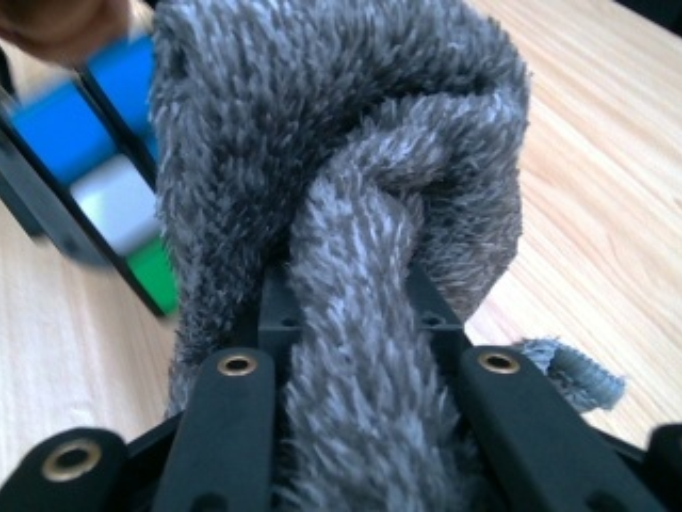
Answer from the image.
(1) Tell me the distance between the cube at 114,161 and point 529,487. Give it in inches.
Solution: 4.4
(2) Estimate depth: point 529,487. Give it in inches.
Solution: 2.0
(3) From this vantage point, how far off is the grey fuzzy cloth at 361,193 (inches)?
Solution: 3.3
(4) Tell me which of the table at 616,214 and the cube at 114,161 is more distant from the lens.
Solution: table
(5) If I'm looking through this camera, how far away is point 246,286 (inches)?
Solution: 3.6
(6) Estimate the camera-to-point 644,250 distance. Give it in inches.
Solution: 10.5
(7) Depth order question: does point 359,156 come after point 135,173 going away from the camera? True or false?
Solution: False
